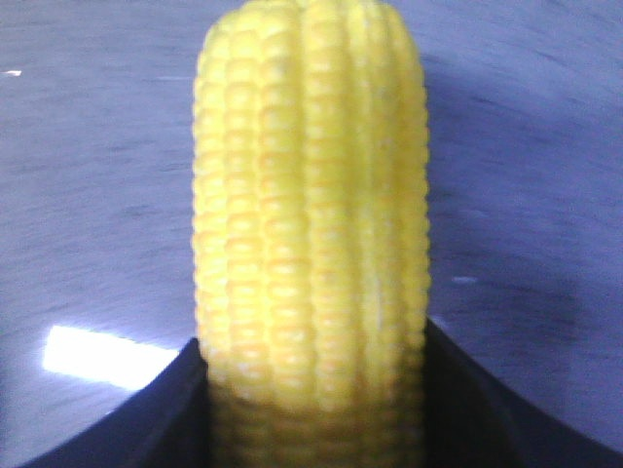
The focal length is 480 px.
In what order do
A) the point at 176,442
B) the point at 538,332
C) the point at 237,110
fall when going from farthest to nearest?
the point at 538,332 → the point at 237,110 → the point at 176,442

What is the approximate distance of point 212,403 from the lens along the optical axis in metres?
0.078

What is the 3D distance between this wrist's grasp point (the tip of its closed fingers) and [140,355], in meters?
0.114

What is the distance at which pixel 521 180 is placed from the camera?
0.662ft

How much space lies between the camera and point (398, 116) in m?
0.095

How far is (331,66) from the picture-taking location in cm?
9.0

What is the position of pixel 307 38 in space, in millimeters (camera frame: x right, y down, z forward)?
(0, -35, 92)

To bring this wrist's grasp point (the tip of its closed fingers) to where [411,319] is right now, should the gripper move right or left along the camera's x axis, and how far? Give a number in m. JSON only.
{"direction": "right", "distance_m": 0.018}

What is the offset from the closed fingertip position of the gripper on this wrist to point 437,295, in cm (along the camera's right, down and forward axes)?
(5.0, -0.2, 8.2)

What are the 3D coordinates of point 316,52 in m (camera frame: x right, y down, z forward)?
(0.002, -0.032, 0.091)

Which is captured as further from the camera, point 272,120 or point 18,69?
point 18,69

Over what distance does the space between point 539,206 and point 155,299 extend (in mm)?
165

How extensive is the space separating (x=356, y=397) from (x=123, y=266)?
0.145 metres

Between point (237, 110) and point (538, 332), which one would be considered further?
point (538, 332)

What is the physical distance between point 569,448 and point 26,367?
0.208m

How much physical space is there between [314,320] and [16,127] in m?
0.186

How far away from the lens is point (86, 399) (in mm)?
201

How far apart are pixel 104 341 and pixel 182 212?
63 millimetres

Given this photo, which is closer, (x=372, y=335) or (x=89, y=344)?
(x=372, y=335)

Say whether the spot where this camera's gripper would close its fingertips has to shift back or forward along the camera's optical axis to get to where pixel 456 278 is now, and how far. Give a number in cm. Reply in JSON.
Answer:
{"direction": "forward", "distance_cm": 8.3}

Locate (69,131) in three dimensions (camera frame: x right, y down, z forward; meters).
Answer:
(-0.103, -0.039, 0.208)

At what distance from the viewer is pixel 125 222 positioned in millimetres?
205

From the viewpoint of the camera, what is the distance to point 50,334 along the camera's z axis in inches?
7.98

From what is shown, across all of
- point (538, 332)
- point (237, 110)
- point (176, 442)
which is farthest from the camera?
point (538, 332)

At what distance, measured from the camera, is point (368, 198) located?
90mm

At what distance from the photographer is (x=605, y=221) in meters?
0.200

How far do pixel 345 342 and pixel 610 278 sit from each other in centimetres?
16.0
